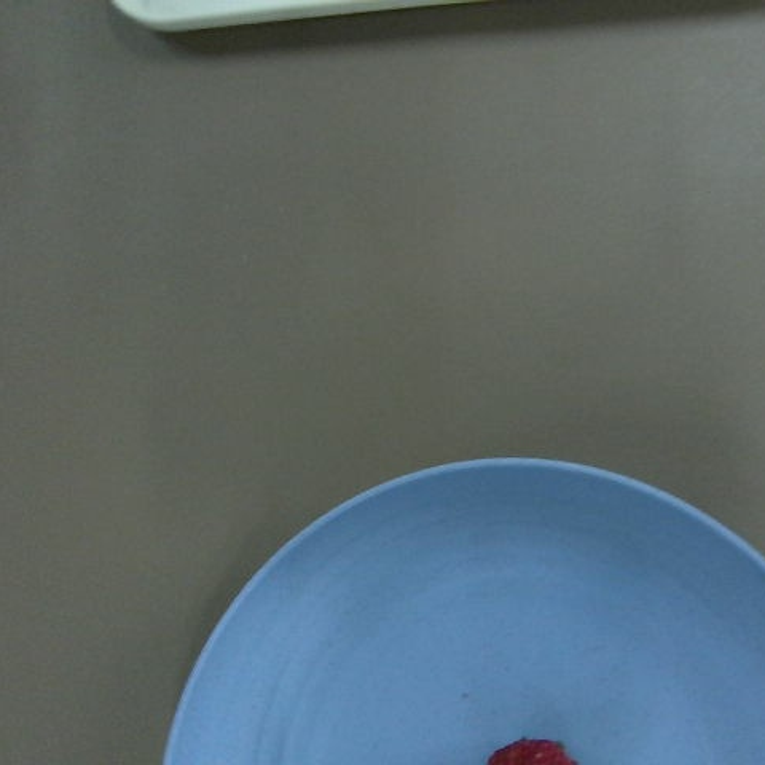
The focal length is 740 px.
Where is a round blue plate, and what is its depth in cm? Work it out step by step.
Pixel: (475, 606)
Endpoints: (528, 459), (528, 735)
Size in pixels = 735 - 459 = 276 px
Real size ≈ 9.7 cm
Distance = focal length * real size / size in pixels = 740 * 9.7 / 276 = 26.0 cm
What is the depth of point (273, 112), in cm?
31.2
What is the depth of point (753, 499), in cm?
26.3
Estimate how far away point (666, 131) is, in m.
0.289
